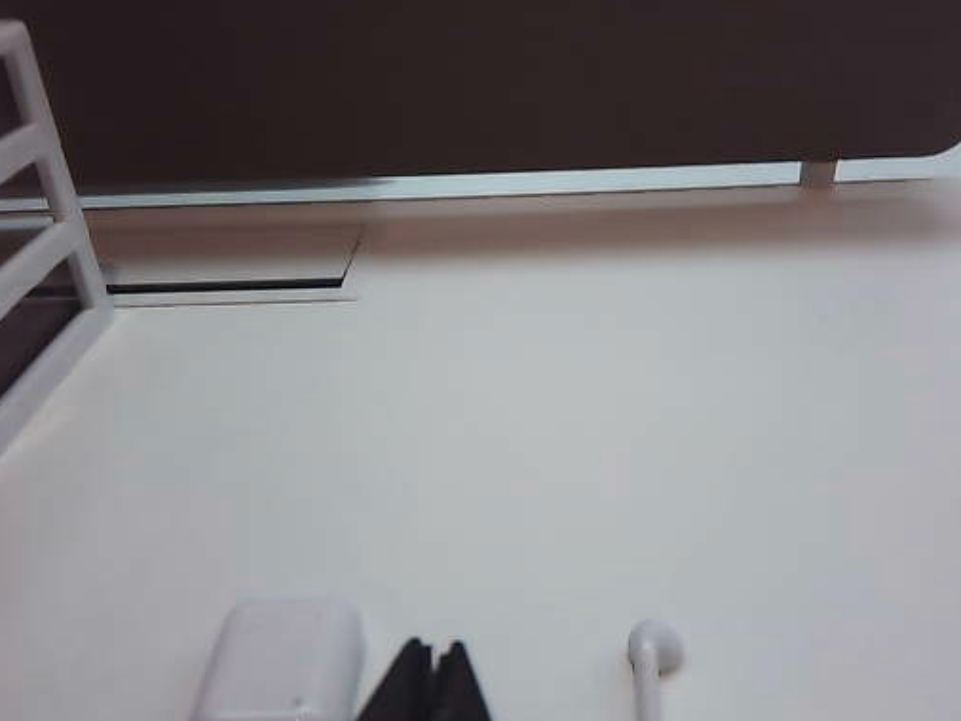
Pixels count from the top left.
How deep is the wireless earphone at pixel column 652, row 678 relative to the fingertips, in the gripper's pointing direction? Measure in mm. 109 millimeters.
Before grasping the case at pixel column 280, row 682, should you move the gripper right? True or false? False.
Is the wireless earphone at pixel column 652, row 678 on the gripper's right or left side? Right.
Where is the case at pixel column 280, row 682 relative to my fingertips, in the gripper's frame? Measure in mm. Left by 61 millimeters, down by 130 millimeters and forward by 96 millimeters.
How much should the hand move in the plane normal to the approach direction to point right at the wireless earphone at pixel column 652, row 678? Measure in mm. Right by 47 millimeters and down by 141 millimeters.
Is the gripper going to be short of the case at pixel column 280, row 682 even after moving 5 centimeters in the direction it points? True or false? True.
